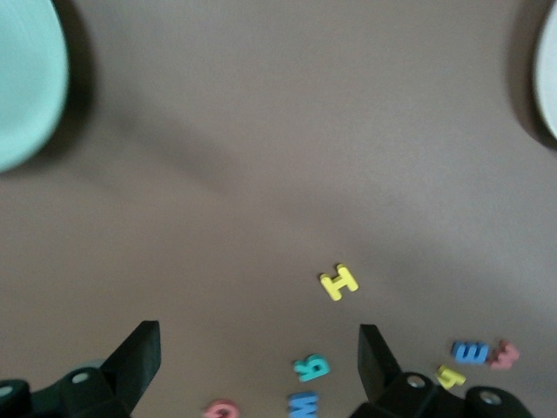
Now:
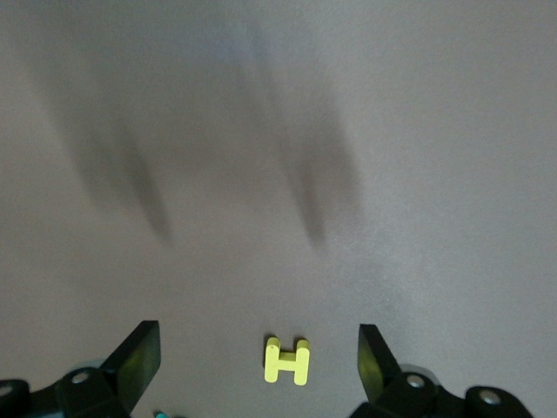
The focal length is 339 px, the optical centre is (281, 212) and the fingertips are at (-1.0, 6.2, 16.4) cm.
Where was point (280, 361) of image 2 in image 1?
[334, 283]
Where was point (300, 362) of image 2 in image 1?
[347, 278]
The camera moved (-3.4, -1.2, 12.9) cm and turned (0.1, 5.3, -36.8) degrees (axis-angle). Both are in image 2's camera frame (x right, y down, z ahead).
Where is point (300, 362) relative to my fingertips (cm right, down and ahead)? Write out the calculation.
Match in image 1: (347, 278)
Lens distortion: small
Corrected for the turn = (347, 278) rotated by (-0.1, -5.3, 36.8) degrees = (265, 295)
Shift in y = 295 − 362 = -67 px
Pixels from centre = 295 − 212 = 83 px
Depth = (focal length × move down − pixels from centre × move ahead) ÷ shift = (339 × (-1.2) − 83 × 12.9) ÷ (-67) = (-406.8 − 1070.7) ÷ (-67) = -1477.5 ÷ (-67) = 22.1 cm
Right of the camera = (x − centre x) × depth ÷ focal length = (300 − 281) × 22.1 ÷ 339 = 1.2 cm
Down from the camera = (y − centre y) × depth ÷ focal length = (362 − 212) × 22.1 ÷ 339 = 9.8 cm
Offset = (right, down, depth) − fingertips = (1.2, 9.8, 22.1) − (-1.0, 6.2, 16.4) = (2.2, 3.6, 5.7) cm
Between the fingers? no
